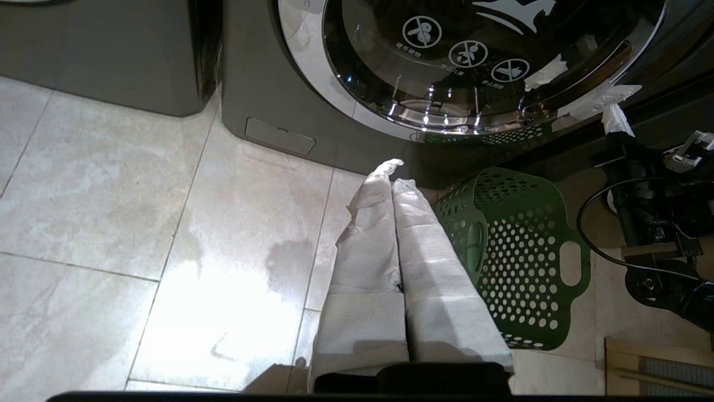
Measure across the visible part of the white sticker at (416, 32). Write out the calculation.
Physical size: about 5.5 cm
Edges: (402, 32), (441, 32)
Apparent size = 441 - 402 = 39 px
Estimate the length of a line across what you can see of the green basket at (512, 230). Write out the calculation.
Physical size: about 40.2 cm
Edges: (481, 173), (567, 332)
Apparent size = sqrt((567 - 481)^2 + (332 - 173)^2) = 181 px
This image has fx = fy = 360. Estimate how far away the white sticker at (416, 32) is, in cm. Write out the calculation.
Depth = focal length * physical size / apparent size = 360 * 5.5 / 39 = 50.8 cm
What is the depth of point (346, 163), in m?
0.988
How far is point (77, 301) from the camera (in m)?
0.766
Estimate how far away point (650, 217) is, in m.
0.447
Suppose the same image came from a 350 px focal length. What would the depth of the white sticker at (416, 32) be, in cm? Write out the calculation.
Depth = focal length * physical size / apparent size = 350 * 5.5 / 39 = 49.4 cm
